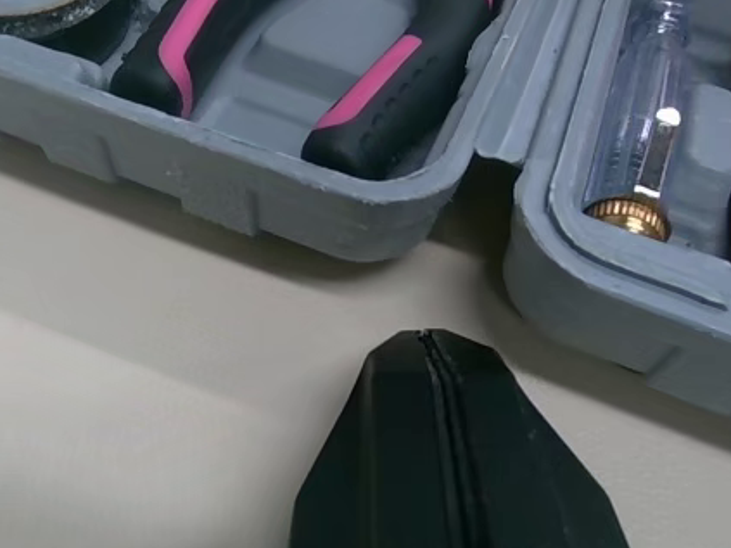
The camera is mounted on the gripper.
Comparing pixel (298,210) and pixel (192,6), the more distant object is pixel (192,6).
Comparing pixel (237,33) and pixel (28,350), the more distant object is pixel (237,33).
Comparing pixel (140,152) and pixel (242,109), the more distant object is pixel (242,109).
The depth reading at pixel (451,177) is 9.7 cm.
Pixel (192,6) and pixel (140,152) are 3.3 cm apart.
